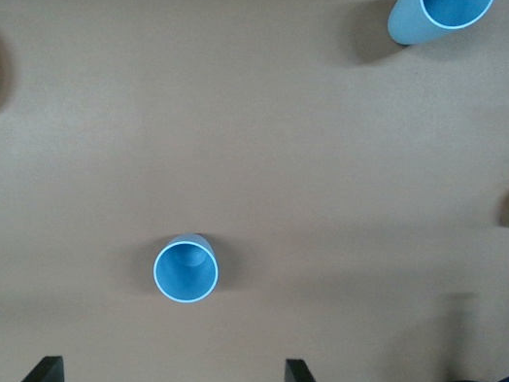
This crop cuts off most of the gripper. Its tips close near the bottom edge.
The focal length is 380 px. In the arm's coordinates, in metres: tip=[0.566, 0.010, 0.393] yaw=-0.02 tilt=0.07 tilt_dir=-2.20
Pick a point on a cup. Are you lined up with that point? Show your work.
Cup: at (186, 272)
Spot straight below the gripper: (202, 225)
Gap right in the image ≈ -0.025 m
Gap up in the image ≈ -0.066 m
Image right, in the arm's axes = (cos(yaw), sin(yaw)) = (cos(-0.02), sin(-0.02)) = (1.000, -0.020)
Image up, in the arm's axes = (-sin(yaw), cos(yaw)) = (0.020, 1.000)
Move = gap right · image right + gap up · image up = -0.025 · (1.000, -0.020) + (-0.066) · (0.020, 1.000) = (-0.026, -0.066) m
Target = tip + move = (0.566, 0.010) + (-0.026, -0.066) = (0.540, -0.056) m
Distance to move = √((-0.026)² + (-0.066)²) = 0.071 m
Lined up (within 0.02 m)? 0.071 ≥ 0.02, so no
